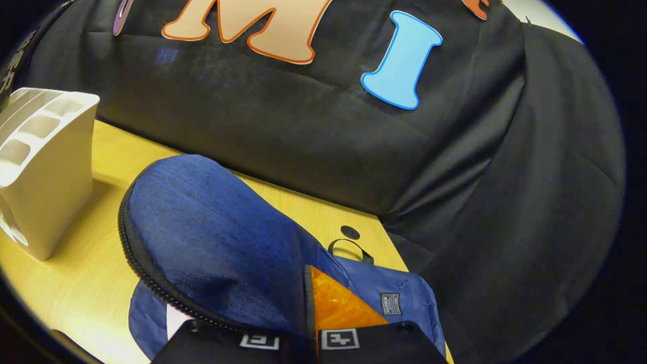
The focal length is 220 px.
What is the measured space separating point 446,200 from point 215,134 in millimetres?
685

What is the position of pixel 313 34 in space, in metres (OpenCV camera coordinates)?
(-0.012, -0.348, 0.355)

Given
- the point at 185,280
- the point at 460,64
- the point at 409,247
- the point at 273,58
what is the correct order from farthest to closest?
the point at 409,247
the point at 460,64
the point at 273,58
the point at 185,280

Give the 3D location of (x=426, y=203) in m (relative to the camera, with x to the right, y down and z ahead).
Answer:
(0.313, 0.074, 0.599)

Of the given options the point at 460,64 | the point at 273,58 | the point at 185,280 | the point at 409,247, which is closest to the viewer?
the point at 185,280

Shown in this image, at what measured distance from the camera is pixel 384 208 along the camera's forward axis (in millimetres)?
591

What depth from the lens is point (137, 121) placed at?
38.6cm

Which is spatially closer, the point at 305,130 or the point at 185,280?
the point at 185,280

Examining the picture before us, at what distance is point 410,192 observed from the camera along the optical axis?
22.47 inches

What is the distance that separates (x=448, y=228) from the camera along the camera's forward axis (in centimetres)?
67.2

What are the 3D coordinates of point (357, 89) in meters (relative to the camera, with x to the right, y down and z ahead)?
(0.078, -0.224, 0.426)

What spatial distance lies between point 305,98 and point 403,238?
56.2cm

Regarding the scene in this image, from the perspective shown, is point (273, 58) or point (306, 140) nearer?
point (273, 58)

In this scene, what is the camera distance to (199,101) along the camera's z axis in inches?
15.42

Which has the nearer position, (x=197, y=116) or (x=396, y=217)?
(x=197, y=116)

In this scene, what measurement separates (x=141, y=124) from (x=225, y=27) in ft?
1.14

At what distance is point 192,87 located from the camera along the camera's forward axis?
371mm

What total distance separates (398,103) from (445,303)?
2.520 feet

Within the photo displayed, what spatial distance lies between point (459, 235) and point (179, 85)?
0.96m

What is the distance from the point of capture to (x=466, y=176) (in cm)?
57.2

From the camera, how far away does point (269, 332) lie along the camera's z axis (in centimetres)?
7.2

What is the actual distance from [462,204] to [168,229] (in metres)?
0.78

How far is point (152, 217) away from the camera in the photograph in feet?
0.29
